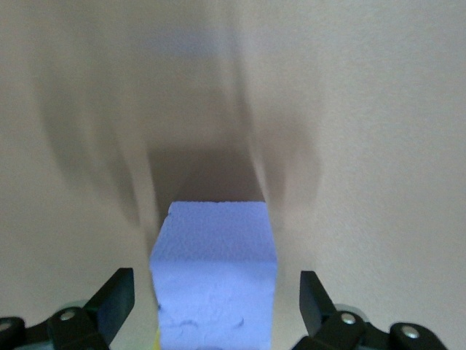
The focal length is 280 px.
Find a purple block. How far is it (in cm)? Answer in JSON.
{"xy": [215, 277], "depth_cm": 12.2}
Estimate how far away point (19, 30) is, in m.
0.156
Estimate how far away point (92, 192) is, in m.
0.189
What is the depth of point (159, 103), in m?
0.160
